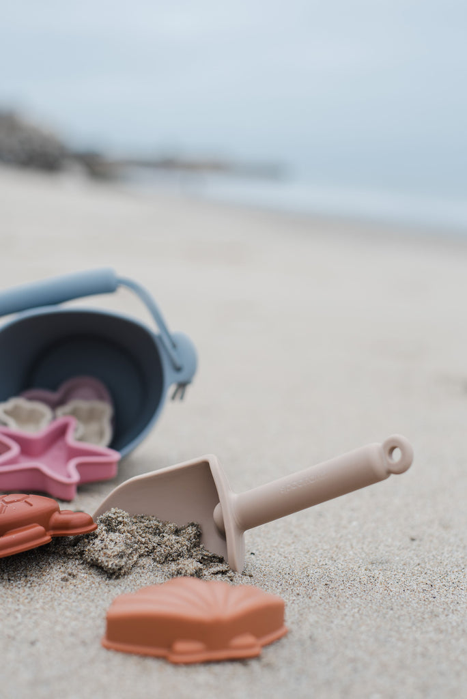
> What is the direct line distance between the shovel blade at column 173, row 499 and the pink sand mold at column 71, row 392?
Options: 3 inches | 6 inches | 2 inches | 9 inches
9 inches
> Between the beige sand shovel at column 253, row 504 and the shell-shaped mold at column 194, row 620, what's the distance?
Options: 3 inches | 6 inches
3 inches
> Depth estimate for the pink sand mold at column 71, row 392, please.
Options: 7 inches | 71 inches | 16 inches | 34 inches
34 inches
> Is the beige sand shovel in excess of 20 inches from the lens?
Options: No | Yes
Yes
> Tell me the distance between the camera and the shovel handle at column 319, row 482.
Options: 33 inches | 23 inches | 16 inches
23 inches
